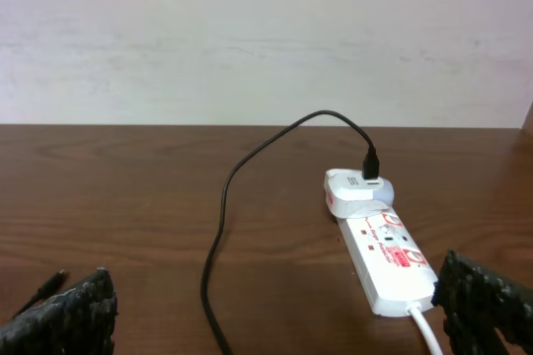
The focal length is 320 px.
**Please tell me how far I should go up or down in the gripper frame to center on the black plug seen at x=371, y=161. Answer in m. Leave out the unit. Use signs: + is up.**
-0.06

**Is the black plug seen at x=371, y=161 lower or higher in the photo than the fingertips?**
higher

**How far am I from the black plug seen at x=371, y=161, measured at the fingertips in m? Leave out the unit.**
0.27

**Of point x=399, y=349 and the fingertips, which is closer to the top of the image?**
the fingertips

